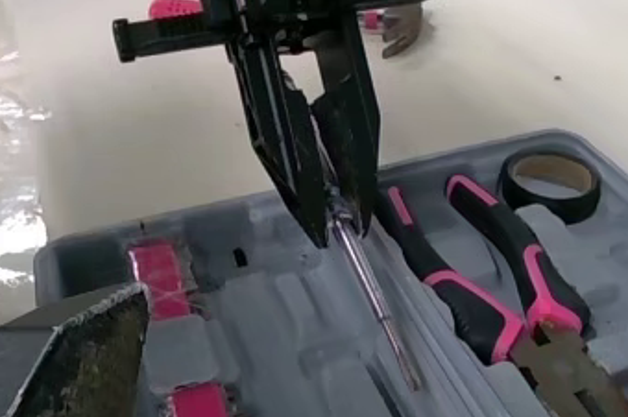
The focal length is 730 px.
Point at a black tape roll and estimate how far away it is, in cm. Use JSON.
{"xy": [547, 168], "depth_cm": 31.6}
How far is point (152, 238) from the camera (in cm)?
28.9
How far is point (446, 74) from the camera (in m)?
0.419
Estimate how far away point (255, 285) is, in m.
0.280
